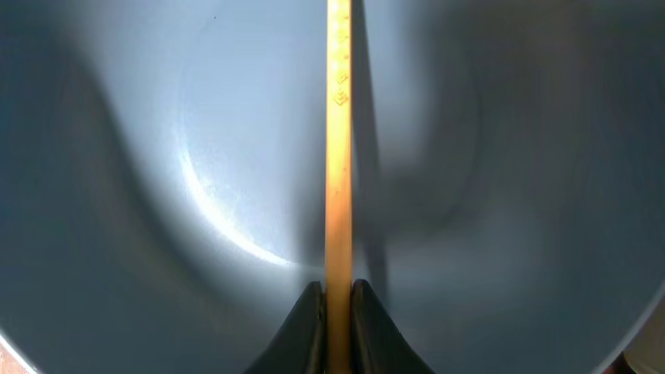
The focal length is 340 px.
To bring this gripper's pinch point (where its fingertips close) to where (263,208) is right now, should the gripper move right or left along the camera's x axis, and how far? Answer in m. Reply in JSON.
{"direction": "left", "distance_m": 0.025}

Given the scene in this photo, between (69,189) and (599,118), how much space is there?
0.167m

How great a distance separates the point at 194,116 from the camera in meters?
0.122

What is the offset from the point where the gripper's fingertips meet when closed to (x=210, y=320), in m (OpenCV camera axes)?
(-0.040, 0.010, 0.017)

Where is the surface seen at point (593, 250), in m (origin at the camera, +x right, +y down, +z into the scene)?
(0.084, 0.021, 0.106)

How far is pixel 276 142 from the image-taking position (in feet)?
0.415

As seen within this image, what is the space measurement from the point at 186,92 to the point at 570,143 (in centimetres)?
13.7

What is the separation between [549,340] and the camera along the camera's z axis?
102 millimetres

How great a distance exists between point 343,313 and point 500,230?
0.075 meters

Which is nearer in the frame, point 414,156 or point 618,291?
point 618,291

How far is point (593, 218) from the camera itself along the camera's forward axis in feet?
0.357

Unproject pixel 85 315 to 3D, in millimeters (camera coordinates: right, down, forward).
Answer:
(-66, 35, 90)

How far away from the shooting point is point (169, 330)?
4.04 inches

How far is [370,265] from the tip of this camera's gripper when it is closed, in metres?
0.040

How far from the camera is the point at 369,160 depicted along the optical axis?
129 millimetres

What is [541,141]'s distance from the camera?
122 mm

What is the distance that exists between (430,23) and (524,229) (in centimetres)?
8.4

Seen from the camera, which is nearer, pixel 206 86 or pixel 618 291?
pixel 618 291

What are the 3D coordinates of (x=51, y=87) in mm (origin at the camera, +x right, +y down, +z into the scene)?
(-80, -28, 96)

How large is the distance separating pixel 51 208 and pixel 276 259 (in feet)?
0.234

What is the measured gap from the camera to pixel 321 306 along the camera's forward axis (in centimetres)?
8.3

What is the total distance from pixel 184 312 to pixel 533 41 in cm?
15.1

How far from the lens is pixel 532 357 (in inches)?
3.96

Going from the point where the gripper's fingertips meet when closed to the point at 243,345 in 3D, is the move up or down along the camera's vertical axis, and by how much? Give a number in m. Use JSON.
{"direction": "down", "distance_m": 0.018}

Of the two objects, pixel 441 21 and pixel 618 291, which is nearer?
pixel 618 291
